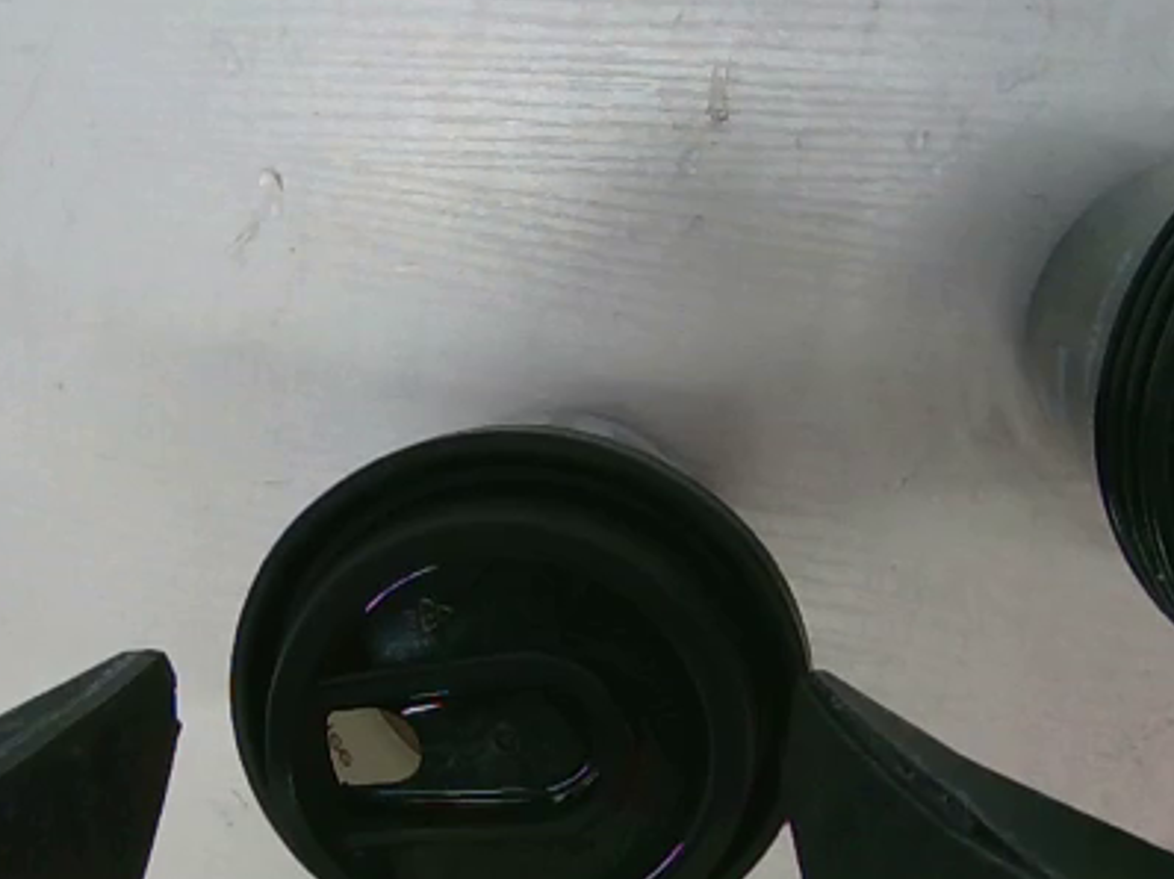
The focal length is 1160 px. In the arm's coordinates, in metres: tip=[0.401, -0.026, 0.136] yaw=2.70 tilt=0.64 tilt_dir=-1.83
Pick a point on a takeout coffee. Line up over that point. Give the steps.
Takeout coffee: pixel (514, 730)
Spot straight below the gripper: (488, 660)
Gap right in the image ≈ 0.003 m
Gap up in the image ≈ -0.012 m
Image right, in the arm's axes = (cos(yaw), sin(yaw)) = (cos(2.70), sin(2.70)) = (-0.904, 0.427)
Image up, in the arm's axes = (-sin(yaw), cos(yaw)) = (-0.427, -0.904)
Move = gap right × image right + gap up × image up = 0.003 × (-0.904, 0.427) + (-0.012) × (-0.427, -0.904) = (0.002, 0.012) m
Target = tip + move = (0.401, -0.026) + (0.002, 0.012) = (0.403, -0.014) m
Distance to move = √(0.002² + 0.012²) = 0.012 m
Lined up already (within 0.02 m)? 0.012 < 0.02, so yes
